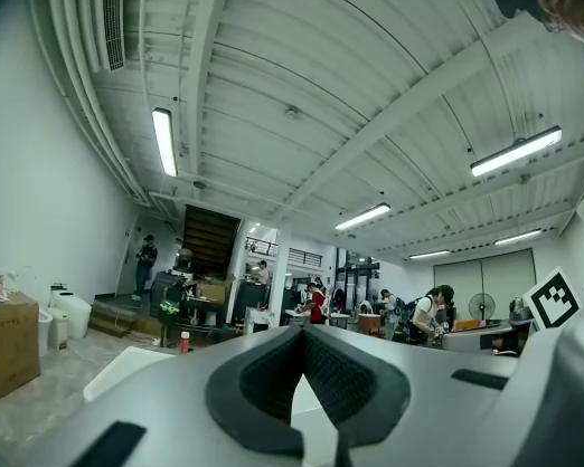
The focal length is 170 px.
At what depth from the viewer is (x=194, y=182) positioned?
7.452 feet

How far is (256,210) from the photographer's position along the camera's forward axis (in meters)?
3.686

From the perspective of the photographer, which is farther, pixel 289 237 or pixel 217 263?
pixel 217 263

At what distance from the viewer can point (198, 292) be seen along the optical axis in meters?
2.713

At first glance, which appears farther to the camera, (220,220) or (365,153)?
(220,220)

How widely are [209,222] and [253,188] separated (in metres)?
1.690

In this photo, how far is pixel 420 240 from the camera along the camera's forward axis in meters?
3.987

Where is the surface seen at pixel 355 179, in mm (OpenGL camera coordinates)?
(912, 801, -2343)

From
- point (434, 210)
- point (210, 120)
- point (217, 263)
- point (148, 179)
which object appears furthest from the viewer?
point (217, 263)

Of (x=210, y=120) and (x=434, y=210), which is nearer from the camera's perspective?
(x=210, y=120)

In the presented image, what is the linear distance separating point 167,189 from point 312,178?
2.947 m

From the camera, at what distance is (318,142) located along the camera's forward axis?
1860 millimetres

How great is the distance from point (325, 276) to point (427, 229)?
9.911 feet

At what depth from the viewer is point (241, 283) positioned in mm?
3365

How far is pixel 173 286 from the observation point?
7.286 feet

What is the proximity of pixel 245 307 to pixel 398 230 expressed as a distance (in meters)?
3.873

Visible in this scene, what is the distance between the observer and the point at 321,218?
3621mm

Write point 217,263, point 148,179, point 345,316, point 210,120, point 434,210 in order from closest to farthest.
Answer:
point 210,120 < point 434,210 < point 148,179 < point 345,316 < point 217,263

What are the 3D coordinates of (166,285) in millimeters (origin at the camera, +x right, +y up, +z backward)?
(-2264, -894, -2562)

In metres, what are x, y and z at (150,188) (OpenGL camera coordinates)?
(-3.067, 1.036, -3.062)

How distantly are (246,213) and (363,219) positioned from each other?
2334 mm

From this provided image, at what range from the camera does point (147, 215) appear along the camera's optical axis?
3.664 m

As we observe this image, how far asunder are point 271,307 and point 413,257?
4.286 metres
